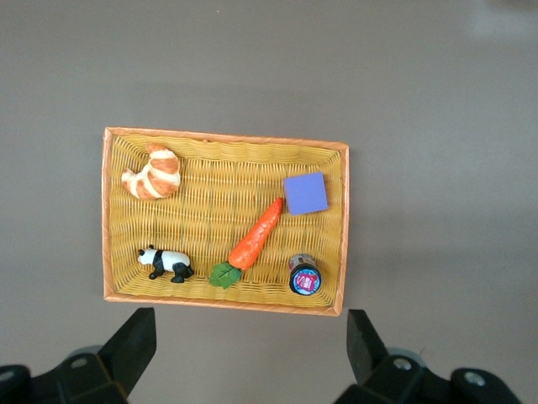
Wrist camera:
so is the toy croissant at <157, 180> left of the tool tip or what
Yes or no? Yes
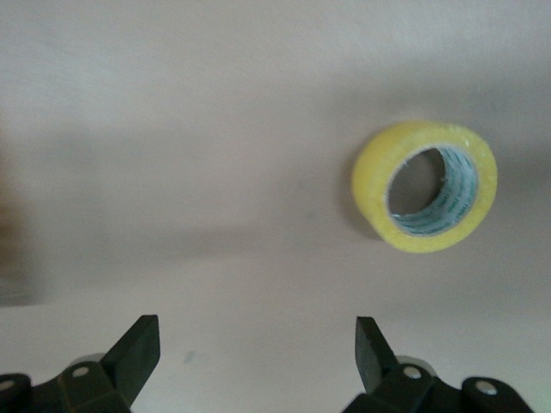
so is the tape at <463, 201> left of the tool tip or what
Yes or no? No
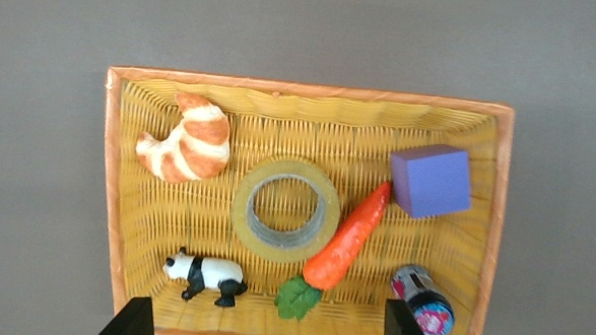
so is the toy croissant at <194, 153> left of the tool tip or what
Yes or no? Yes
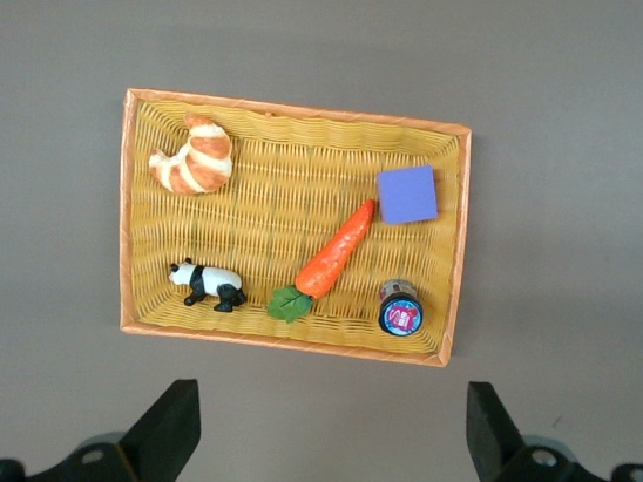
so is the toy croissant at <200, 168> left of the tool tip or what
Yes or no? Yes
